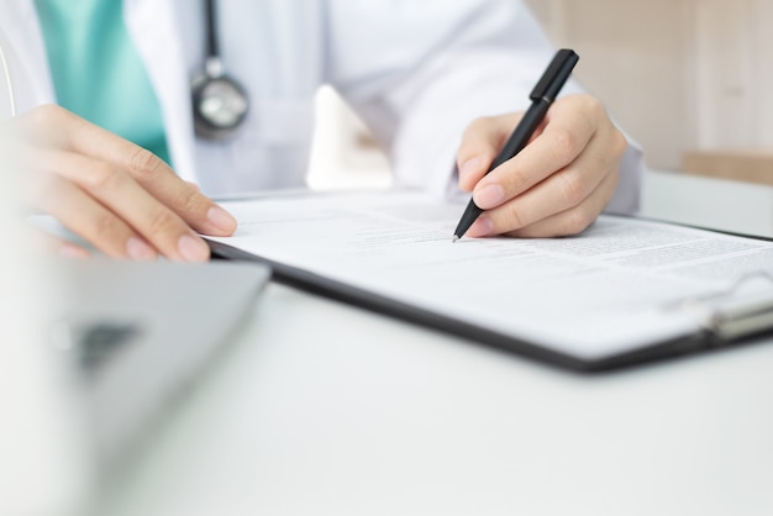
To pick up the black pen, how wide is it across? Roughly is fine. For the black pen, the width is 9 mm.
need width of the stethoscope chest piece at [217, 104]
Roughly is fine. The width across the stethoscope chest piece at [217, 104] works out to 44 mm.
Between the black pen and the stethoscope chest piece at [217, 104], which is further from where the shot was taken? Given the stethoscope chest piece at [217, 104] and the black pen, the farther one from the lens is the stethoscope chest piece.
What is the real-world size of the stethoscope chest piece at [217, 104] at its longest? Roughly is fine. Along its longest axis, the stethoscope chest piece at [217, 104] measures 65 mm.
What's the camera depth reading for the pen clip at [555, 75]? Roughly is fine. Seen from the camera, the pen clip at [555, 75] lies at a depth of 704 mm.
